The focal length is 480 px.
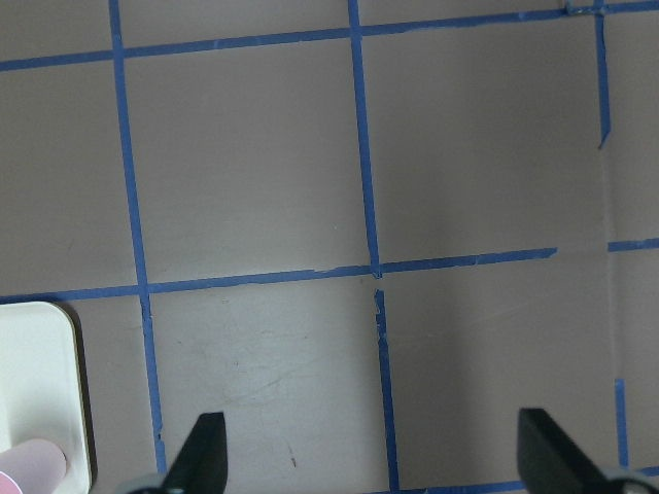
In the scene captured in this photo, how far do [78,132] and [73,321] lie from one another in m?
0.193

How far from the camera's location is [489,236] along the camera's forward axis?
1.594 ft

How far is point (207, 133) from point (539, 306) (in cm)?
38.0

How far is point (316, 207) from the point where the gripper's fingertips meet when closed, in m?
0.340

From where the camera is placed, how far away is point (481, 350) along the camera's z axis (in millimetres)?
492

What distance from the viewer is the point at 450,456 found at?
498 mm

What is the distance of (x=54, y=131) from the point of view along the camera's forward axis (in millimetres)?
481

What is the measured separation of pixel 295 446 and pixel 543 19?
502 millimetres

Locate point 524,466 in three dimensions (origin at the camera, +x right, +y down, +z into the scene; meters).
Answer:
(0.057, 0.064, 0.141)

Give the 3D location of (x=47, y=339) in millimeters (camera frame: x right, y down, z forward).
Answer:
(-291, 92, 487)

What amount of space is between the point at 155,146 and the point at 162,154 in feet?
0.034

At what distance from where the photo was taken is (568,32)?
0.476 meters

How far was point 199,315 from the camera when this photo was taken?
1.609ft

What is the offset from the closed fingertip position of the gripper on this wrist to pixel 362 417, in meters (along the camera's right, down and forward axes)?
(0.019, 0.117, 0.335)

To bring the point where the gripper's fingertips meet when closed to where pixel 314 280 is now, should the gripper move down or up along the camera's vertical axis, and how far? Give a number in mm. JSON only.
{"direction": "up", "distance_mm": 25}

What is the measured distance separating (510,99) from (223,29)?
29.4 cm

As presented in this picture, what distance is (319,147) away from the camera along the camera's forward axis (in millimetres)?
481

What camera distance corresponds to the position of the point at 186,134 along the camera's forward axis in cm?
48.1

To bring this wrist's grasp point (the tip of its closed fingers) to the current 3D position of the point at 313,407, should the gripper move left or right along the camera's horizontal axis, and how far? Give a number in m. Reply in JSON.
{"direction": "left", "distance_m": 0.032}

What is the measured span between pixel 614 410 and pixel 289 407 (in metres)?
0.337

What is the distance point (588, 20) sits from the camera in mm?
475

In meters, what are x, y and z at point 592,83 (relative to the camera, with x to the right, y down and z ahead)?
(0.261, -0.166, 0.478)
